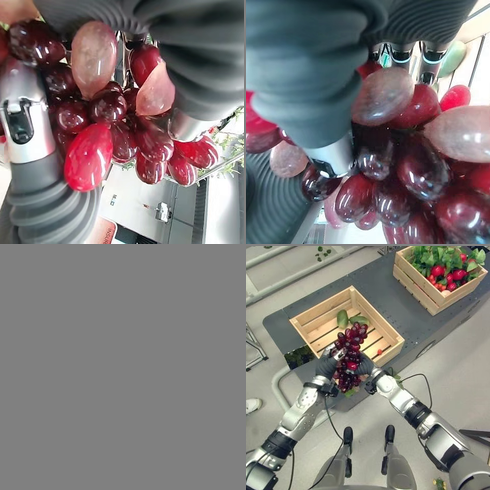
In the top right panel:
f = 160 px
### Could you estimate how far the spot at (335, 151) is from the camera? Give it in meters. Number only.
0.070

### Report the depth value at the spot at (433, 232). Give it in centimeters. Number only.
7.7

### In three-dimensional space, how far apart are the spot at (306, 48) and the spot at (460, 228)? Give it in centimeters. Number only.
8.9

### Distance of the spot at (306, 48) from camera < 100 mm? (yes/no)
Yes

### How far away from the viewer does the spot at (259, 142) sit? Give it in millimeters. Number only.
95

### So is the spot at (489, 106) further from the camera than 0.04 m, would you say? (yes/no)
Yes

